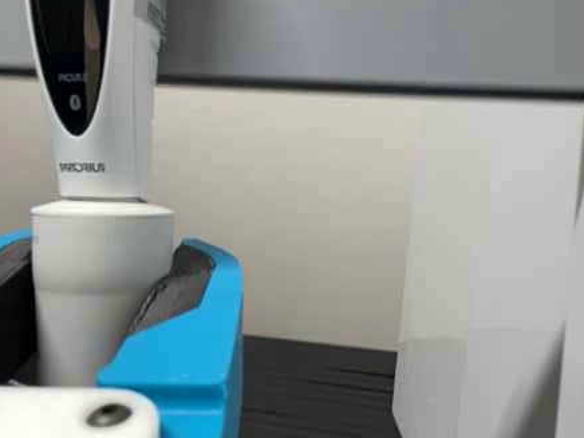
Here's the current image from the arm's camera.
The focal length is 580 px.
The spot at pixel (x=111, y=81) or the spot at pixel (x=347, y=378), farther from camera?
=> the spot at pixel (x=347, y=378)
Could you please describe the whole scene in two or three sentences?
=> A blue gripper with dark grey pads holds a white and grey electronic pipette upright on the left side of the view. Behind it are a pale beige wall, a dark surface below and a grey panel along the top. A plain white panel or box-like object stands on the right.
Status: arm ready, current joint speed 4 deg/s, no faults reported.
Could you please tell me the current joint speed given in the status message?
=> 4 deg/s
Determine the distance from the spot at pixel (x=347, y=378) to the pipette at (x=90, y=30).
=> 58.8 cm
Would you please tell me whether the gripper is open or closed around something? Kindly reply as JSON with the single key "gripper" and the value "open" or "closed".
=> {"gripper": "closed"}
Is the camera more than 6 cm away from the pipette at (x=90, y=30)? Return a boolean.
=> true
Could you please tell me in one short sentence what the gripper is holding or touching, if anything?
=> The gripper is holding a white and grey electronic pipette.
